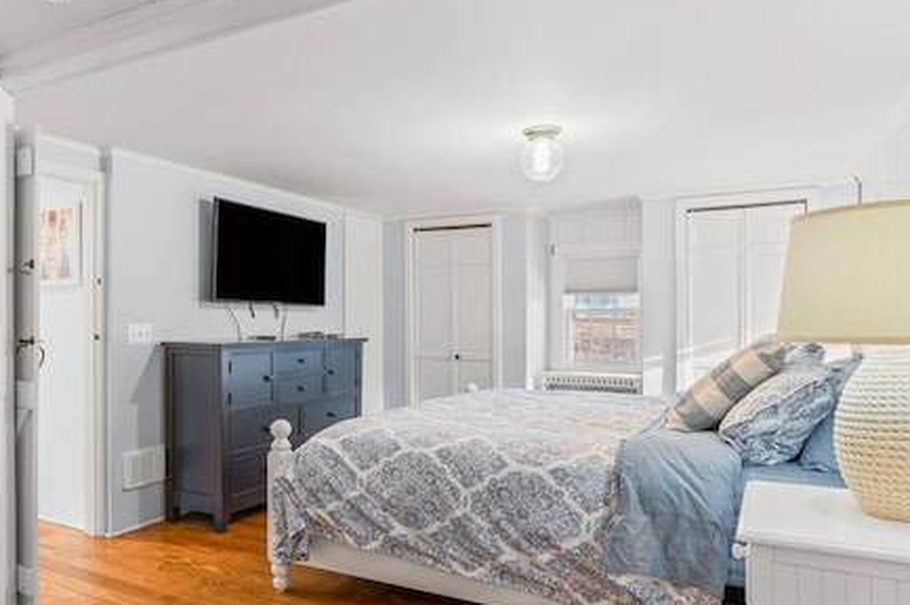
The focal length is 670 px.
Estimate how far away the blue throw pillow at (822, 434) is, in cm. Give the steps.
Endpoints: (840, 357), (819, 472)
Real size: about 38.6 cm
Size in pixels = sqrt((840 - 819)^2 + (472 - 357)^2) = 117 px
Depth = focal length * real size / size in pixels = 670 * 38.6 / 117 = 221.0 cm
